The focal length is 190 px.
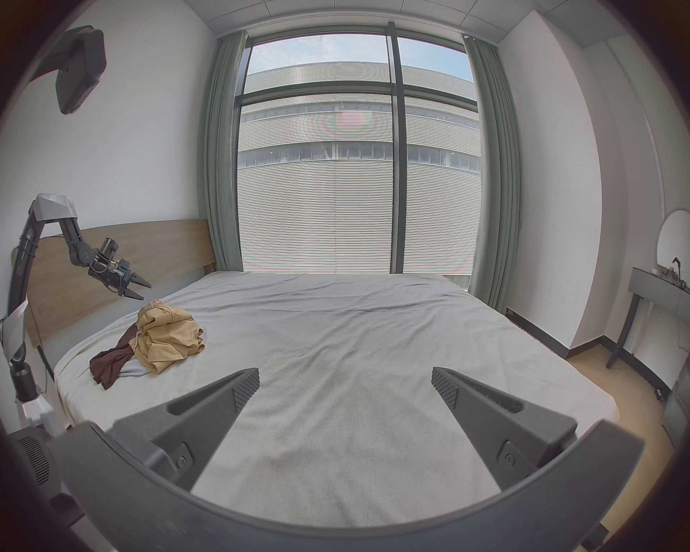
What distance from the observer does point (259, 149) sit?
1.370 metres

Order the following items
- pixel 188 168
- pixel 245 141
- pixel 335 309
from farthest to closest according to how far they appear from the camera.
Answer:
pixel 245 141 → pixel 188 168 → pixel 335 309

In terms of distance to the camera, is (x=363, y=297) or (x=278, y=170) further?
(x=278, y=170)

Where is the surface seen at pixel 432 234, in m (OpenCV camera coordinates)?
(0.730, -0.346, 1.441)

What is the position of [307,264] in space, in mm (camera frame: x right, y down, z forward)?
(-326, -105, 1622)

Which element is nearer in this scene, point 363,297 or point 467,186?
point 363,297

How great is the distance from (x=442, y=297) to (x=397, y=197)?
0.865m

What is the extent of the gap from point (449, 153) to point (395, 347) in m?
1.608

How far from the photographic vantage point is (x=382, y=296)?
99.9cm

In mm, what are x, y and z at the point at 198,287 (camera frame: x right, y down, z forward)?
(-1002, 73, 1082)

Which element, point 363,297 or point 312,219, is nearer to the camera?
point 363,297

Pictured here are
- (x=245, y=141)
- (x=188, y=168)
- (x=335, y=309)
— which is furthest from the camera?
(x=245, y=141)

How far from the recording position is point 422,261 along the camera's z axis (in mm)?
1496

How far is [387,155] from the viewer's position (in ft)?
4.566

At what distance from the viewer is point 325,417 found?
33.9cm

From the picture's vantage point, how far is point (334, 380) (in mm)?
443

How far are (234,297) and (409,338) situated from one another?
3.009ft

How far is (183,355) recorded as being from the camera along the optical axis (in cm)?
46.4

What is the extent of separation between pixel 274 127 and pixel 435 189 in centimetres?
149.4

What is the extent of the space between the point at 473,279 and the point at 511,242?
470 mm

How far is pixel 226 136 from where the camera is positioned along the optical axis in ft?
3.818

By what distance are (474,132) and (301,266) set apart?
2.008 meters

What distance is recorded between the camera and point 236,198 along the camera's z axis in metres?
1.461
